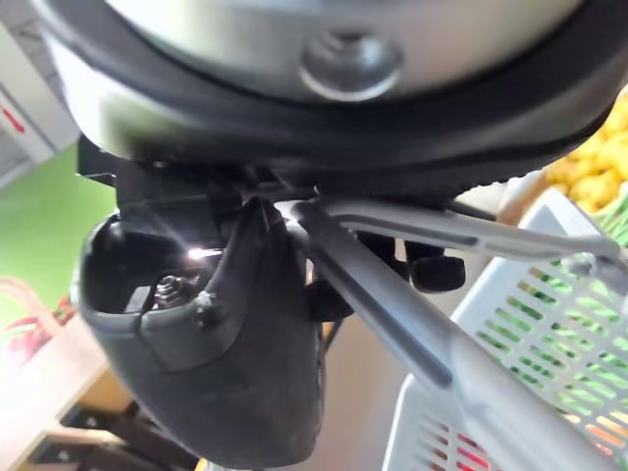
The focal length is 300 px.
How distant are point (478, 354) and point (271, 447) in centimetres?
5.8

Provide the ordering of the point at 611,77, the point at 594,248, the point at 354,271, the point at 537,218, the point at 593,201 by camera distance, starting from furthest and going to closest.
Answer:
the point at 593,201
the point at 537,218
the point at 594,248
the point at 354,271
the point at 611,77

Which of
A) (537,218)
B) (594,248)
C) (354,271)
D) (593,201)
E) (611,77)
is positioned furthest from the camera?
(593,201)

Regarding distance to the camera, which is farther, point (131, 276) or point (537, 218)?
point (537, 218)

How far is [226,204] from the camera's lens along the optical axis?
0.07 meters

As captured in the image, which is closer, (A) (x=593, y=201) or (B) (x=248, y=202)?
(B) (x=248, y=202)

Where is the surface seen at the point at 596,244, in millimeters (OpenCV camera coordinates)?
(108, 1, 117)

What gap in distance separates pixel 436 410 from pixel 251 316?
29.5 cm

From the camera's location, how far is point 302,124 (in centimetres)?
5.2

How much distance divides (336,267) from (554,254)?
0.09m

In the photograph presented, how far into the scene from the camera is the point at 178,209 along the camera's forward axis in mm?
61

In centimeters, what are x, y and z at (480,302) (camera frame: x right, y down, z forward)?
(14.0, 5.3, 26.3)

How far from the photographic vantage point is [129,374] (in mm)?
56

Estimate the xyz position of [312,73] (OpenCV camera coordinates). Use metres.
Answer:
(-0.001, -0.026, 0.045)

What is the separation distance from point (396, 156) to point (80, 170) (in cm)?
6.6

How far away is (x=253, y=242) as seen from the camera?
65 mm

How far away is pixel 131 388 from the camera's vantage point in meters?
0.06

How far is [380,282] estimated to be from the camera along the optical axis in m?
0.07

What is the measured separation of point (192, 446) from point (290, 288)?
0.04m

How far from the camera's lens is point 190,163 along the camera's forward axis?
0.06 m

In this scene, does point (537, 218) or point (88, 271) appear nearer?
point (88, 271)

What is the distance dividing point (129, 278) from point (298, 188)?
4.4 centimetres

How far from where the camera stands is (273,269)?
0.235ft
